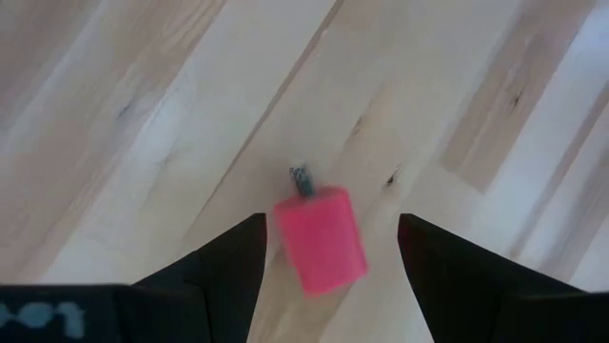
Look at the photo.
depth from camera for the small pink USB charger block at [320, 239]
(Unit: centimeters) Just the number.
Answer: 13.3
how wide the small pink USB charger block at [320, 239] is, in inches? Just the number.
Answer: 1.3
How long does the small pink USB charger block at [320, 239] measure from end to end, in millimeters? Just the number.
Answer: 61
